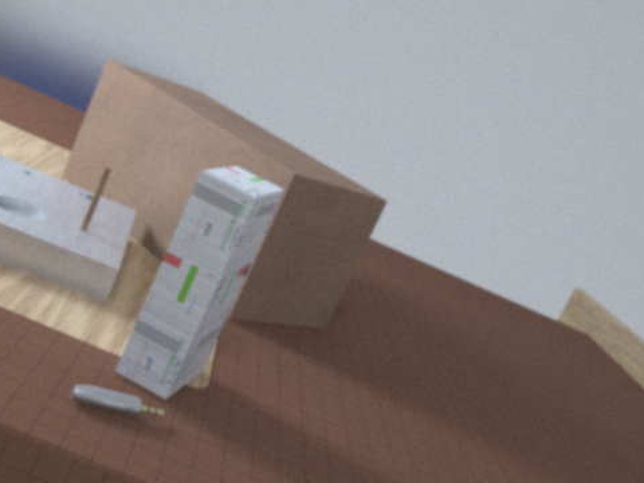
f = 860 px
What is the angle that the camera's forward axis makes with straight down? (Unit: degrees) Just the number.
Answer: 79
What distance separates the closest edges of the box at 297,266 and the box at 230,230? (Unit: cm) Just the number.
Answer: 10.3
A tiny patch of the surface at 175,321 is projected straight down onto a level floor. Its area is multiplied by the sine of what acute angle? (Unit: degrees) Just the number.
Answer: 0
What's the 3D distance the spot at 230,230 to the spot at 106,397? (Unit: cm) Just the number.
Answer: 9.8
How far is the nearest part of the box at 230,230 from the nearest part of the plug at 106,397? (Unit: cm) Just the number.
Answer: 2.2
